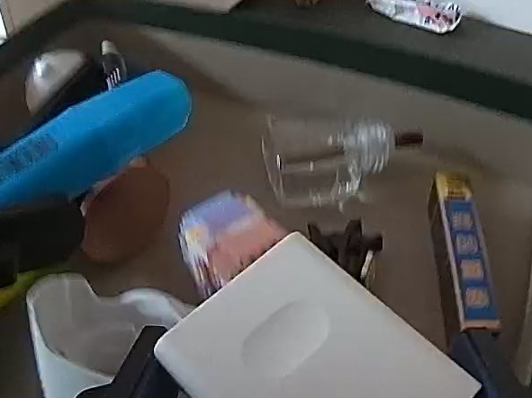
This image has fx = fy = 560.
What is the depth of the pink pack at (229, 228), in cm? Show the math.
Real span ≈ 2.9 cm
Edge pixels: (186, 264), (258, 205)
Span in the image = √((258 - 186)² + (264 - 205)²) = 93 px
Depth = focal length · real span / span in the image = 560 · 2.9 / 93 = 17.5 cm
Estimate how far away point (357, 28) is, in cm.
103.1
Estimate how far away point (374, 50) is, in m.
0.25
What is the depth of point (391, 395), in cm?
9.1
